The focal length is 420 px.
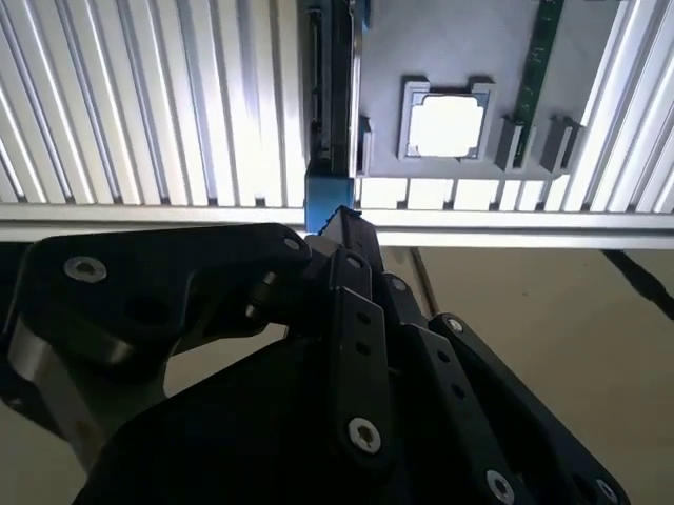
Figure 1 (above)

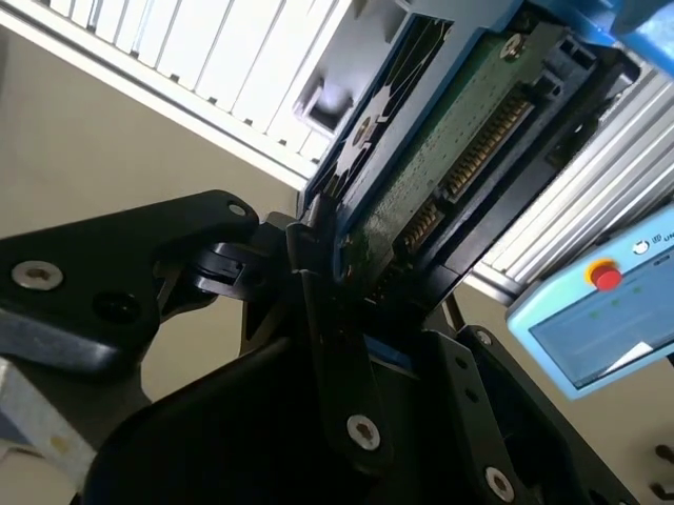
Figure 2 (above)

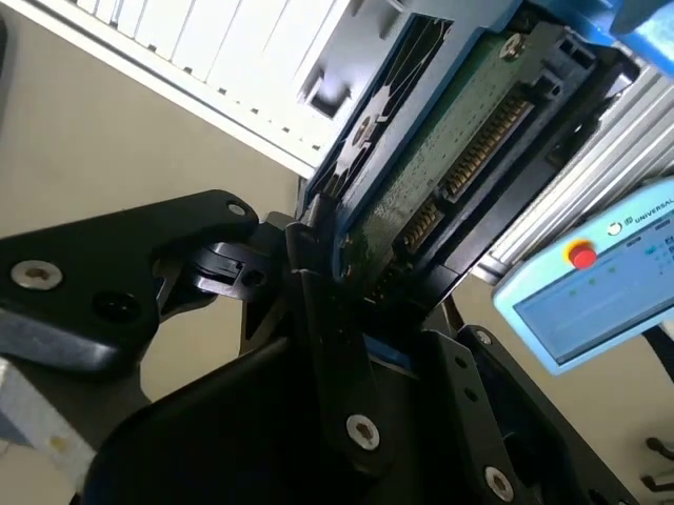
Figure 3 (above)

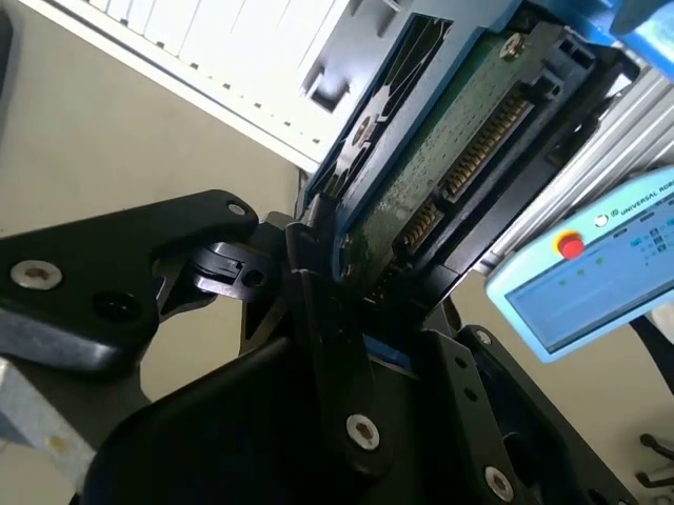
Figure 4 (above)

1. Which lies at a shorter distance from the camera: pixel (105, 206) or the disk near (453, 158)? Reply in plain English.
The disk near (453, 158) is the nearer one.
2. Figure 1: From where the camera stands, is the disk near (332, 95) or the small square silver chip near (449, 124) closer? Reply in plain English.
The disk is in front.
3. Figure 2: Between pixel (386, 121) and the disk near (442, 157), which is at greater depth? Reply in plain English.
Pixel (386, 121) is more distant.
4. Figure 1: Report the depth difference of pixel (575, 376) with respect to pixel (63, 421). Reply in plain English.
Close to 1478 millimetres.
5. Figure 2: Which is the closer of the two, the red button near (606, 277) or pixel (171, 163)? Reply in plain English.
The red button near (606, 277) is nearer the lens.
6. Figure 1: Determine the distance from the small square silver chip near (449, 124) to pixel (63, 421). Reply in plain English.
Roughly 285 millimetres.
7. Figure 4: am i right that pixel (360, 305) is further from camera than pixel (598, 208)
no
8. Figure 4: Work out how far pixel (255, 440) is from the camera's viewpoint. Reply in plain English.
Depth: 66 millimetres.
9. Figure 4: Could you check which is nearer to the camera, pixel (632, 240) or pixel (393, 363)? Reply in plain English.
It looks like pixel (393, 363) is nearer.
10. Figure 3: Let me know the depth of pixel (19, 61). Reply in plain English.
It's 1199 millimetres away.
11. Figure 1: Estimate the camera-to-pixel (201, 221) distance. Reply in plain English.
About 366 millimetres from the camera.
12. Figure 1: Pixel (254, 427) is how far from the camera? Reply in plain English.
The depth is 67 millimetres.
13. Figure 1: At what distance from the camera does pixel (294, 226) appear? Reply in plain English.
It's 364 millimetres away.
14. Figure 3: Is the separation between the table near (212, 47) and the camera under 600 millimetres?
yes
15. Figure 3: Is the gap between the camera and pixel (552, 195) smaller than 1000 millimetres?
yes
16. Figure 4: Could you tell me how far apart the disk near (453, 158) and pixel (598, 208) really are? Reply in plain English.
About 520 millimetres.
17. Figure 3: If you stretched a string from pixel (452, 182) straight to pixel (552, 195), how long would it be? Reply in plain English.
Around 491 millimetres.
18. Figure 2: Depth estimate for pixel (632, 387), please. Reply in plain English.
About 1810 millimetres from the camera.
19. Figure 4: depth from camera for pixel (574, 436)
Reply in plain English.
96 millimetres.
